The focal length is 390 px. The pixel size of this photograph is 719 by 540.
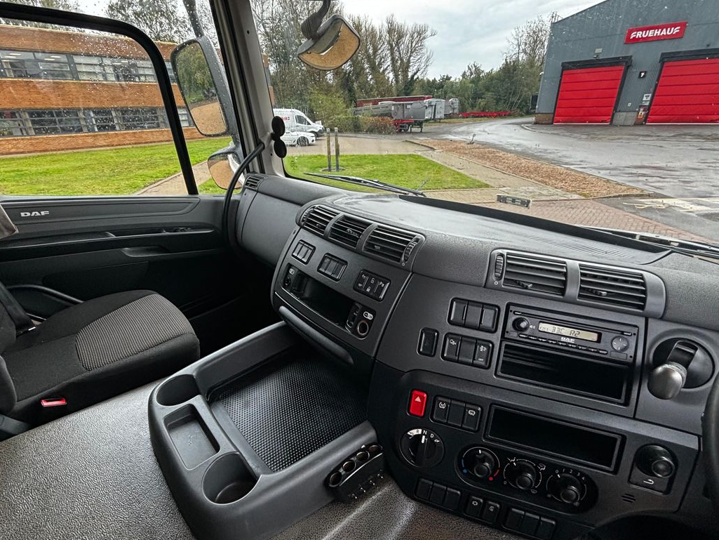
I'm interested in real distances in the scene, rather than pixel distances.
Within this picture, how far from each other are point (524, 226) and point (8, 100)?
2.58 meters

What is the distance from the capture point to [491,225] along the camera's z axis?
1.44 metres

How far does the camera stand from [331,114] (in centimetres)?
208

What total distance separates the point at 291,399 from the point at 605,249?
1.08 meters

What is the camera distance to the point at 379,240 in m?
1.19

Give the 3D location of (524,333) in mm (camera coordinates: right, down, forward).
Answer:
(381, 148, 912)

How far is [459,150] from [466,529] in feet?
4.07

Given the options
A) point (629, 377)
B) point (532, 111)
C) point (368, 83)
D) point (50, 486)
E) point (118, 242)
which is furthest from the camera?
point (118, 242)

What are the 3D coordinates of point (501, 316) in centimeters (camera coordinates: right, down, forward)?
(34, 11, 94)

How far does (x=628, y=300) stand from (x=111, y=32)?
2.63 m

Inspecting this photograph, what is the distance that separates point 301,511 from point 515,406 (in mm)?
576

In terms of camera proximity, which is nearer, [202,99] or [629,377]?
[629,377]

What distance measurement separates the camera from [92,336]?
155 cm

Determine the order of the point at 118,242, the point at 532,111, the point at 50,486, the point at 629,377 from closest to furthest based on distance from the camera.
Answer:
the point at 629,377
the point at 50,486
the point at 532,111
the point at 118,242

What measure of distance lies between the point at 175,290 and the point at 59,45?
1394 millimetres

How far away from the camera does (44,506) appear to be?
3.15 feet

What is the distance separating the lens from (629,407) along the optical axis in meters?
0.84

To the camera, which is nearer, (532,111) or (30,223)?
(532,111)

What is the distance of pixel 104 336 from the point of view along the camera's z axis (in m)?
1.53

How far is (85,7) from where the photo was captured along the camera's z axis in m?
1.95

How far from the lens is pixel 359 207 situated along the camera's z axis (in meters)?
1.54

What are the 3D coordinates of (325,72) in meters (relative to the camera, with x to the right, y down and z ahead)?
(-0.18, -1.01, 2.03)

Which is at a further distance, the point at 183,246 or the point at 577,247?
the point at 183,246
